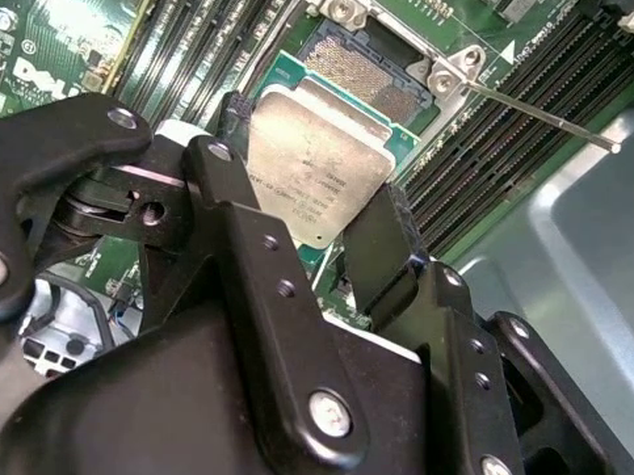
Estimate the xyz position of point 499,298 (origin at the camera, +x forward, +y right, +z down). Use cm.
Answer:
(22.2, 7.5, 2.5)

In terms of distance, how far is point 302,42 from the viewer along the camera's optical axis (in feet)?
0.622

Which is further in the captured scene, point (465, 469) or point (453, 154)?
point (453, 154)

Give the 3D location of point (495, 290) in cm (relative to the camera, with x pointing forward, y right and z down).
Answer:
(22.6, 7.5, 2.3)

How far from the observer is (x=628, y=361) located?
0.165 meters

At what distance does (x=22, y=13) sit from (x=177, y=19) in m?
0.056

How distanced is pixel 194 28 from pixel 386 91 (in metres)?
0.074

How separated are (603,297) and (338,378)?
146 millimetres

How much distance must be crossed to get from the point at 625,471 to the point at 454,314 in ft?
0.135

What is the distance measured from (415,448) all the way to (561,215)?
16.8cm

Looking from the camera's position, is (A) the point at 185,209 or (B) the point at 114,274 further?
(B) the point at 114,274

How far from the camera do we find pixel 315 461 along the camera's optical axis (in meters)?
0.060

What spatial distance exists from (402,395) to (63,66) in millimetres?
177

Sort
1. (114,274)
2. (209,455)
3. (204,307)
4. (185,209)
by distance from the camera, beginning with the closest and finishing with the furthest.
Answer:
(209,455)
(204,307)
(185,209)
(114,274)

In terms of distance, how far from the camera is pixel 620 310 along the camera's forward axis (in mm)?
177

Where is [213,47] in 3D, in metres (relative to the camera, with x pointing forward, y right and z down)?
(0.188, -0.038, -0.069)

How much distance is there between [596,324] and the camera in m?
0.180

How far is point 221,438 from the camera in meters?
0.062

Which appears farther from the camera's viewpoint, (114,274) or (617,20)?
(114,274)

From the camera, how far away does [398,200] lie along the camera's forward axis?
0.153 m

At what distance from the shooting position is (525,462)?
111 millimetres

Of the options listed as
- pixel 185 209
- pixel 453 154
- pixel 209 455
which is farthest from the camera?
pixel 453 154

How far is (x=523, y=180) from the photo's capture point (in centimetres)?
22.4
